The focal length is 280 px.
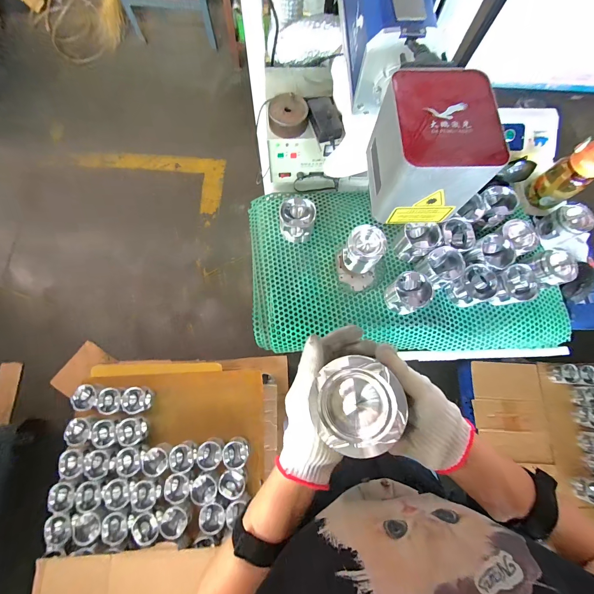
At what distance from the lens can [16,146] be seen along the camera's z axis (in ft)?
4.295

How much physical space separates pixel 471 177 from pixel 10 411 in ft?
5.739

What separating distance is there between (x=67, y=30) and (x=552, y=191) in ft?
8.402

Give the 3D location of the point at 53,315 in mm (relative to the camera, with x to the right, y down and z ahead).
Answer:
(-1154, 89, 1310)

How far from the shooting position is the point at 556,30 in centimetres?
79.7

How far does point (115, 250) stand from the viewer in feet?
4.645

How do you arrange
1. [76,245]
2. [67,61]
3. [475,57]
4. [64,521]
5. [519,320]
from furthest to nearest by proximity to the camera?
[67,61] → [76,245] → [475,57] → [64,521] → [519,320]

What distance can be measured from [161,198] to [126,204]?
0.599 feet

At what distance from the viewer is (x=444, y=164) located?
25.7cm

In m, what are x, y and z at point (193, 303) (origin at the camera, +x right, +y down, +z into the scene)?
(-0.501, 0.033, 1.336)

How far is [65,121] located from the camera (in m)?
1.725

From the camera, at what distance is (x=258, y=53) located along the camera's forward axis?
604 mm

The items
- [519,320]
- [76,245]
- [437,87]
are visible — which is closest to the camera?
[437,87]

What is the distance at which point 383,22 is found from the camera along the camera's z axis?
0.325 metres

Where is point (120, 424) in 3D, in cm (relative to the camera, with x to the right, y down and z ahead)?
(-56.8, 41.0, 88.9)

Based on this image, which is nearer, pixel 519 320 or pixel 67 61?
pixel 519 320

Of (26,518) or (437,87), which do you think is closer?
(437,87)

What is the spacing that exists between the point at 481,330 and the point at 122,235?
1597 mm

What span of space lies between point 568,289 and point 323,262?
580 millimetres

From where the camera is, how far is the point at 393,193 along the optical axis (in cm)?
29.5

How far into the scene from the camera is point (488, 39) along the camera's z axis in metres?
0.951

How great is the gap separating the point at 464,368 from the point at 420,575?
46.98 inches
